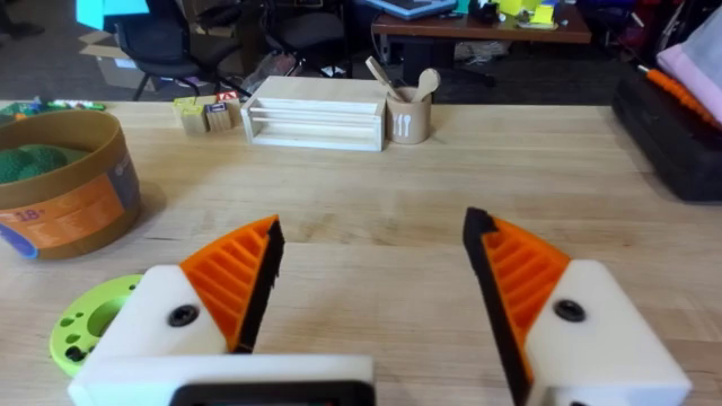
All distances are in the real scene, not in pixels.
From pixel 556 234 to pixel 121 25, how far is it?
217.9 cm

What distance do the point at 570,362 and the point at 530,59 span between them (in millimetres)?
3306

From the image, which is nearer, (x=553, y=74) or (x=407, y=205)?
(x=407, y=205)

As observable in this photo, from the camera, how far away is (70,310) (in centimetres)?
32.8

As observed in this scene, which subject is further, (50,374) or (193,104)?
(193,104)

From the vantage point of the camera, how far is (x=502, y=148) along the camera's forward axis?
541mm

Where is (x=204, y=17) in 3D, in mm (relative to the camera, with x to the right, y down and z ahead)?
(-999, -1118, 2563)

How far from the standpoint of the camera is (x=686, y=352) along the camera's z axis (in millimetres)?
310

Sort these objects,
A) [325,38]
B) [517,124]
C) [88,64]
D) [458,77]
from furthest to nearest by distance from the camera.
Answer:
[88,64] > [458,77] > [325,38] > [517,124]

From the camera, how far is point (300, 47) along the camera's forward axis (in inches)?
94.19

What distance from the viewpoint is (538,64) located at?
9.620 feet

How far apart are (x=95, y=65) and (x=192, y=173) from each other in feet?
11.273

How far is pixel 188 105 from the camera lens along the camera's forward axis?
1.971 feet

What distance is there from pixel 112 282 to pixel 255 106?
0.955 ft

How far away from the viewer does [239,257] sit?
15.0cm

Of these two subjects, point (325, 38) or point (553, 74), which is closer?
point (325, 38)

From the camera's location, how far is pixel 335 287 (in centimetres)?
36.6

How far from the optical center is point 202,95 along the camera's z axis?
2448mm

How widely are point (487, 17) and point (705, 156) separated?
3.658 feet

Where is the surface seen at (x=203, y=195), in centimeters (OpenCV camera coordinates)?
(-18.7, -0.2, 47.7)

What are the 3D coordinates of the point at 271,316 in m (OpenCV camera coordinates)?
(-0.078, 0.099, 0.342)

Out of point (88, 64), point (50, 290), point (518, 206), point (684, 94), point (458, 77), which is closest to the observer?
point (50, 290)

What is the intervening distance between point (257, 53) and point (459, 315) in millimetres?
2959
